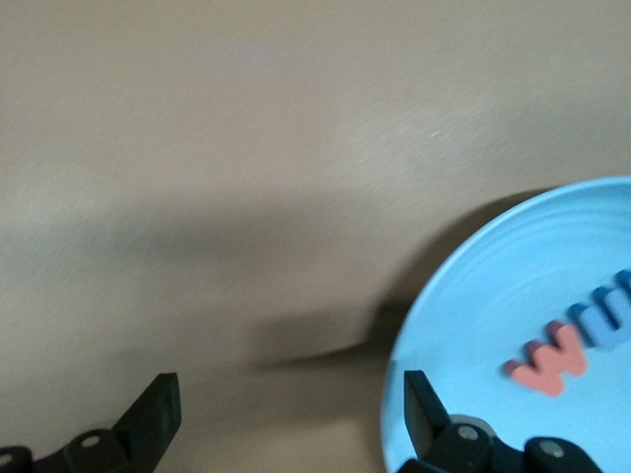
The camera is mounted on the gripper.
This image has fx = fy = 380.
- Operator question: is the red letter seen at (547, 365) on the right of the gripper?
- yes
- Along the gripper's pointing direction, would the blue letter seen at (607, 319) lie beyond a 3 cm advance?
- no
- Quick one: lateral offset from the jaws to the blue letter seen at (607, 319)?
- 14.6 cm right.
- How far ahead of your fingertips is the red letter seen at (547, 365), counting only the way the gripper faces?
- Roughly 0.9 cm.
